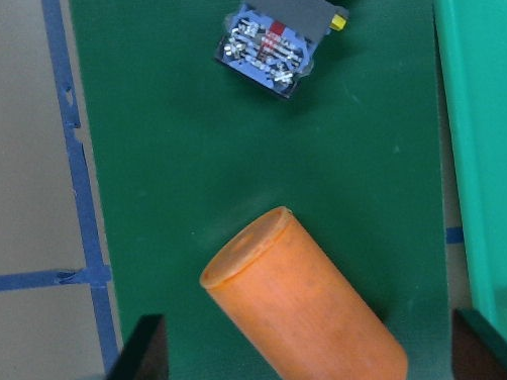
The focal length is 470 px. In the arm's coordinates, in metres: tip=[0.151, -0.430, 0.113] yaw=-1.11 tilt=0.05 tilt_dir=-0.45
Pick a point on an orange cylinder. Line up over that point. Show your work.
Orange cylinder: pixel (273, 280)
Going straight down, the gripper lands at: (302, 307)
Gap right in the picture ~ -0.010 m
Gap up in the picture ~ 0.011 m
Picture right, in the arm's axes = (cos(yaw), sin(yaw)) = (cos(-1.11), sin(-1.11)) = (0.445, -0.896)
Picture up, in the arm's axes = (-sin(yaw), cos(yaw)) = (0.896, 0.445)
Move = gap right * picture right + gap up * picture up = -0.010 * (0.445, -0.896) + 0.011 * (0.896, 0.445) = (0.005, 0.014) m
New position = tip + move = (0.151, -0.430) + (0.005, 0.014) = (0.156, -0.416) m
Distance to move = sqrt(0.005**2 + 0.014**2) = 0.015 m
Already lined up (within 0.02 m)? 0.015 < 0.02, so yes
